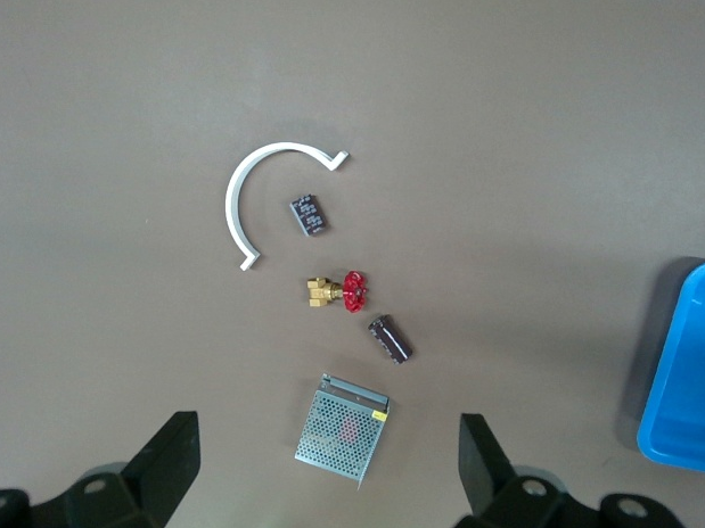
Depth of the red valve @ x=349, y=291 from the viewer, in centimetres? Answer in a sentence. From where the picture was taken, the red valve @ x=349, y=291 is about 53.9 centimeters away.
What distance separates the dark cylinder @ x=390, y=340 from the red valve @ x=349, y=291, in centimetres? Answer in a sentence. The distance of the dark cylinder @ x=390, y=340 from the red valve @ x=349, y=291 is about 8.9 centimeters.
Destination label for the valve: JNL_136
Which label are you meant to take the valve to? JNL_136
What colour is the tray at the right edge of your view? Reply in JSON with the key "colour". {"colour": "blue"}
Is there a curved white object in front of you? Yes, there is.
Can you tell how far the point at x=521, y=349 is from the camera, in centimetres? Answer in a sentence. The depth of the point at x=521, y=349 is 57.3 centimeters.
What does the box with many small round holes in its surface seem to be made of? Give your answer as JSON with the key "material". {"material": "metal"}
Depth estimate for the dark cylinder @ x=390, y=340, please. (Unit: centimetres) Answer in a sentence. From the lens, the dark cylinder @ x=390, y=340 is about 56.9 centimeters away.
